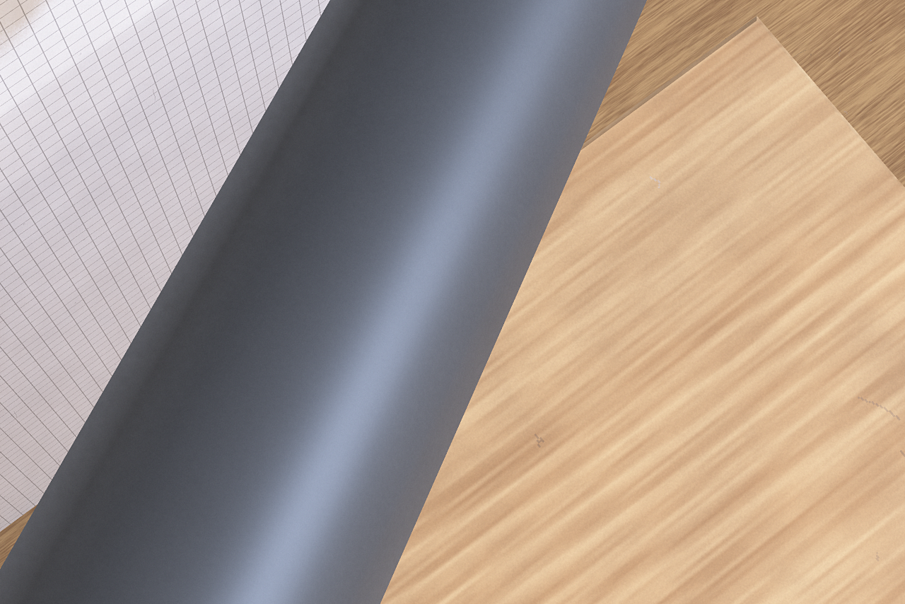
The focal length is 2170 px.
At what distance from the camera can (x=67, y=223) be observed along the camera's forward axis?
1113mm

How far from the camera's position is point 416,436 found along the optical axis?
0.327 meters

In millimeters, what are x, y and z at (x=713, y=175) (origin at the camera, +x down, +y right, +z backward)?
(-47, 96, -802)

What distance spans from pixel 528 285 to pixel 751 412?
0.093 metres

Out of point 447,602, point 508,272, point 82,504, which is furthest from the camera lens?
point 447,602

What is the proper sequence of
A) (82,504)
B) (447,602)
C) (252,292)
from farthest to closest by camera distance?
1. (447,602)
2. (252,292)
3. (82,504)

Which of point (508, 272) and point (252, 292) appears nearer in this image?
point (252, 292)

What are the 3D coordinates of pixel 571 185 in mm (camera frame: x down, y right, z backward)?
(-43, 44, -801)

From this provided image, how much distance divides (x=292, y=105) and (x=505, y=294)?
0.047 meters

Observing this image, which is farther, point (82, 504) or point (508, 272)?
point (508, 272)

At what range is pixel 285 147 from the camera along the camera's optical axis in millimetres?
347

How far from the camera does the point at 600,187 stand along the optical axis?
80.1 cm

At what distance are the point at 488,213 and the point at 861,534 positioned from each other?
45.3 cm

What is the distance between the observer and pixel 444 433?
33.7 centimetres

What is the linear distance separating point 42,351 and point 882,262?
1.994 ft

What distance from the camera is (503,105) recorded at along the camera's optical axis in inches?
14.08

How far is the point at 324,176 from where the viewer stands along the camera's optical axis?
1.110 feet

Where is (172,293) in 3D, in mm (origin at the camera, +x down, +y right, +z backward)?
(-1, -43, -334)

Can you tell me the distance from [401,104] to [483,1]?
0.093ft

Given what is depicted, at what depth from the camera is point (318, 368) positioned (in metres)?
0.317

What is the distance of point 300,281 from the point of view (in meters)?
0.325

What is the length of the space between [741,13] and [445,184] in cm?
130.5

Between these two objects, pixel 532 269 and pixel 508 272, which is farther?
pixel 532 269
